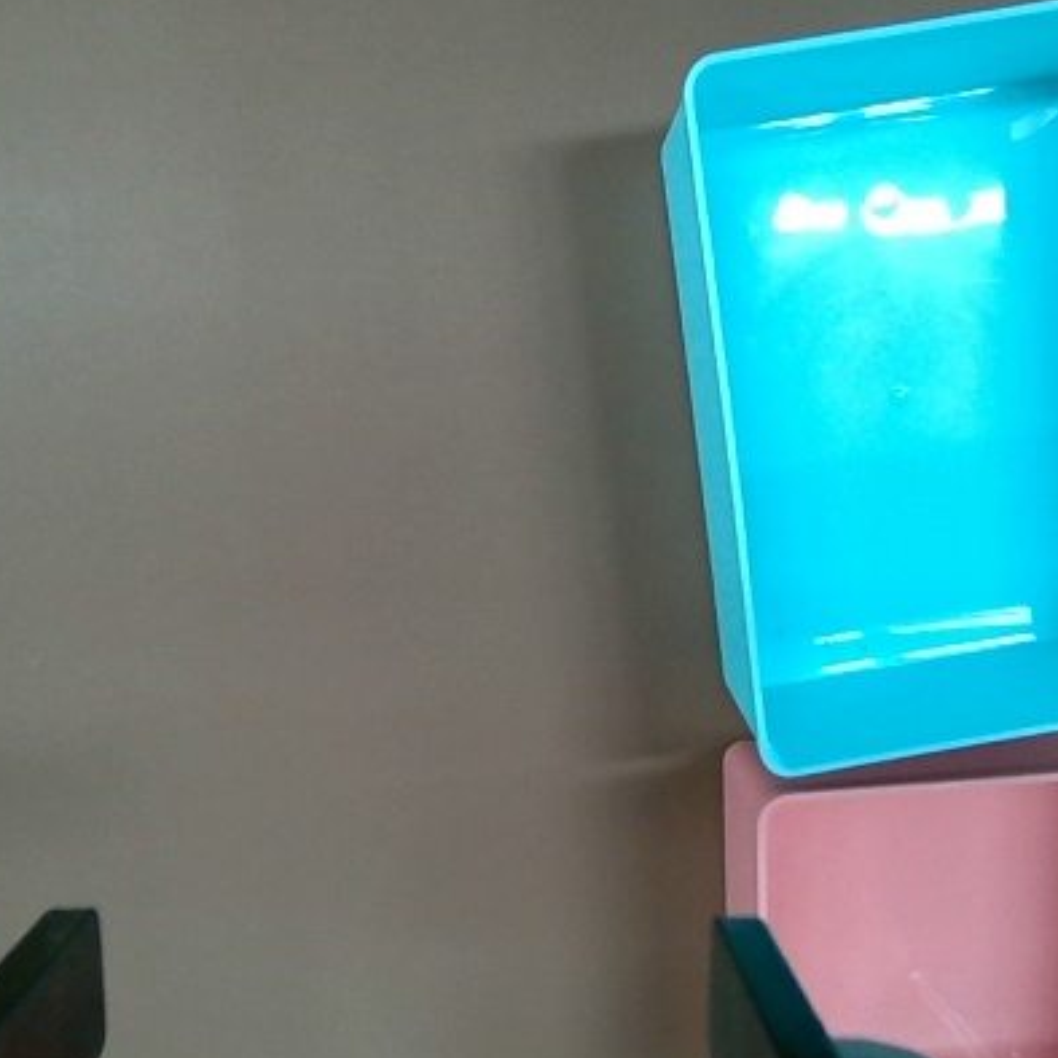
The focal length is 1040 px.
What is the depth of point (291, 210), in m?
0.526
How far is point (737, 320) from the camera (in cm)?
54.3
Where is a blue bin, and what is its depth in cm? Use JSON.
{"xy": [965, 234], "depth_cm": 53.9}
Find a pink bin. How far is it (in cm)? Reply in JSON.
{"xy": [1019, 908], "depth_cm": 59.6}
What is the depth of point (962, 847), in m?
0.588
